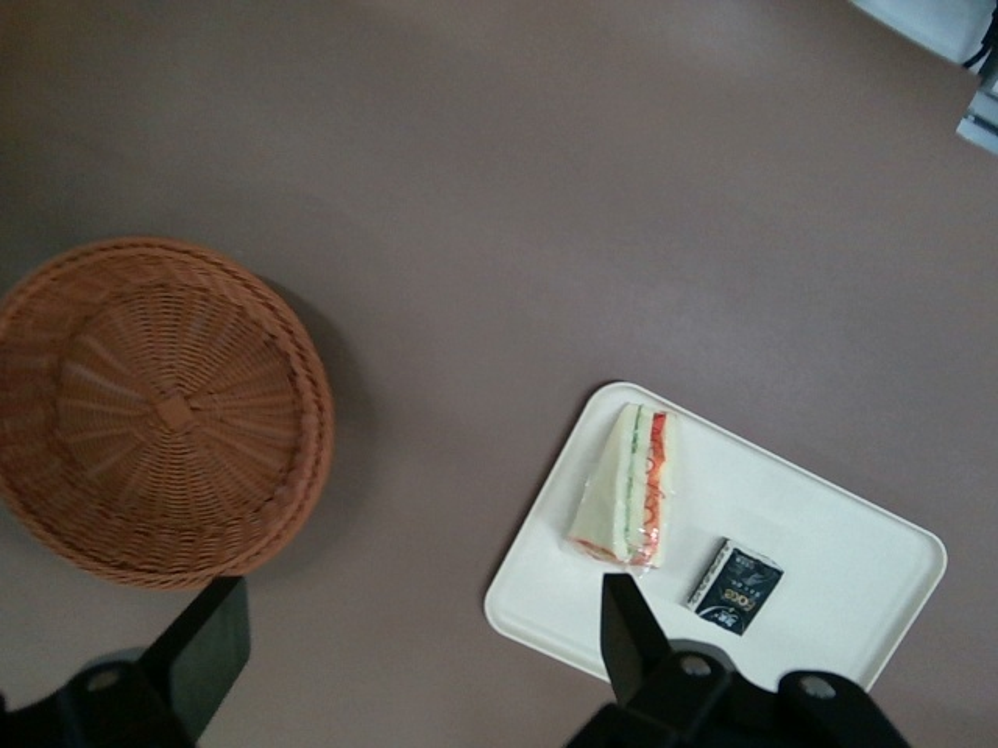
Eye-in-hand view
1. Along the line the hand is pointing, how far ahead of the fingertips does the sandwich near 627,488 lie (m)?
0.318 m.
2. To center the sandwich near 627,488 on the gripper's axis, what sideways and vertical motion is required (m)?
It's 0.115 m right and 0.088 m down in the gripper's frame.
